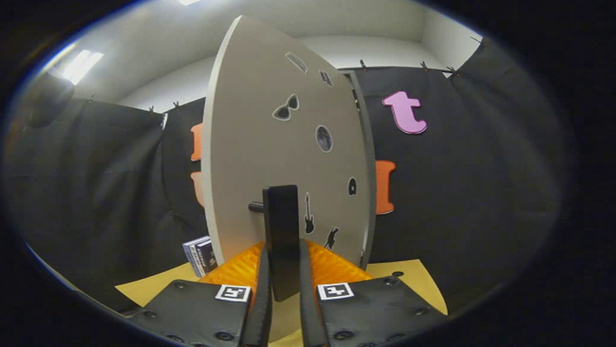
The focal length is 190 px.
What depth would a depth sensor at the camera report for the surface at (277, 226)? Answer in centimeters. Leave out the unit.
11.8

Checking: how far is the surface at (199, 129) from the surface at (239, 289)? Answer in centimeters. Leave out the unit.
127.0

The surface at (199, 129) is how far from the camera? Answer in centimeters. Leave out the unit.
107.9

